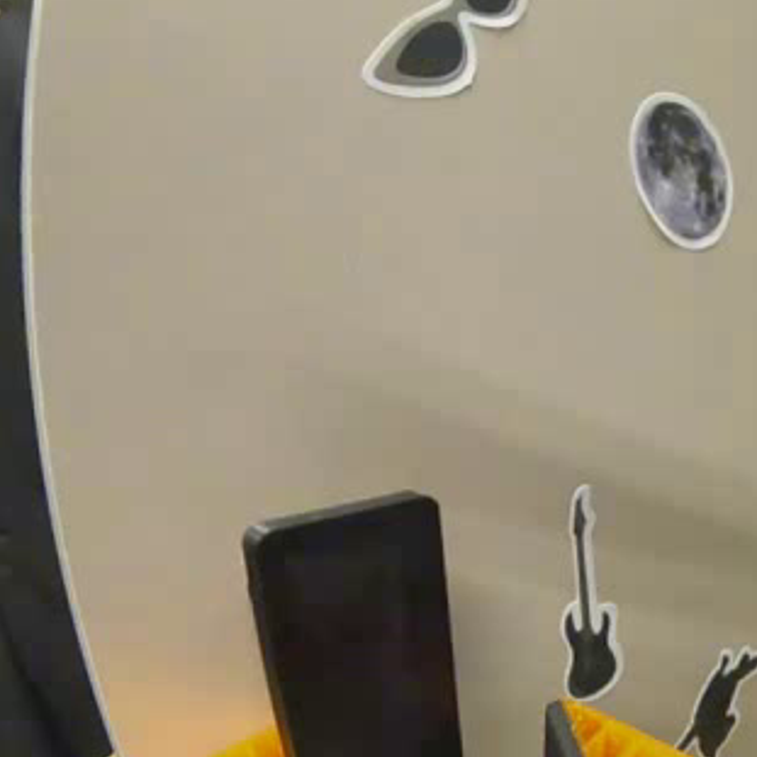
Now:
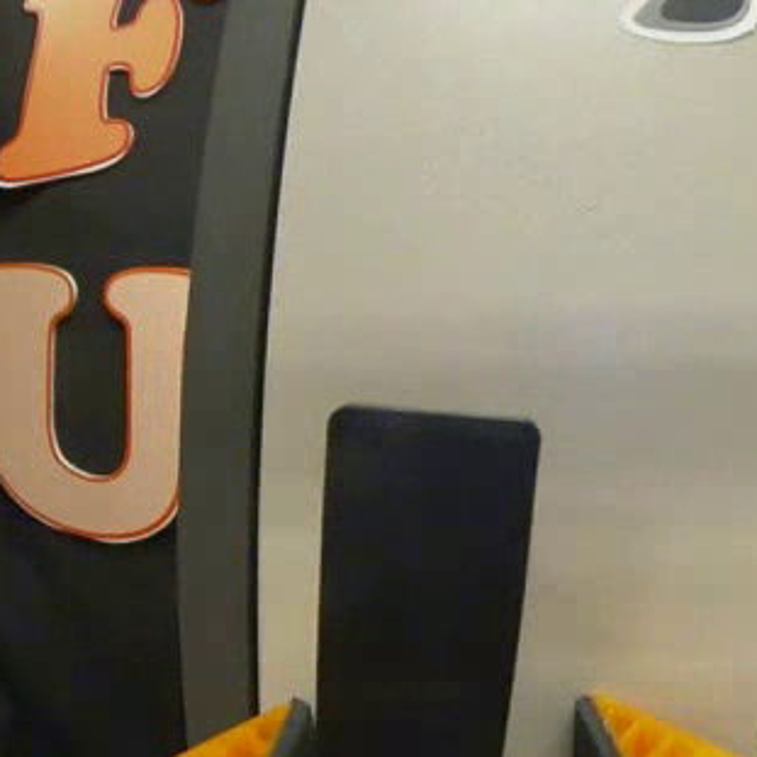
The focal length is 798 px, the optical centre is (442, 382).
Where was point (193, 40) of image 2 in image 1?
hidden
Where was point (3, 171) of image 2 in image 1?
hidden
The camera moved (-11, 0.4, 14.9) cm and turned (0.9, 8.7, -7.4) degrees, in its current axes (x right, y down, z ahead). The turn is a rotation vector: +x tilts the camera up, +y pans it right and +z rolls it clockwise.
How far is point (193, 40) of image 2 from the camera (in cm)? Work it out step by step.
Same point in image 1: hidden, so can't triangulate
Depth ≈ 65.7 cm
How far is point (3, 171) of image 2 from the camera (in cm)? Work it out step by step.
Same point in image 1: hidden, so can't triangulate
Depth ≈ 69.4 cm
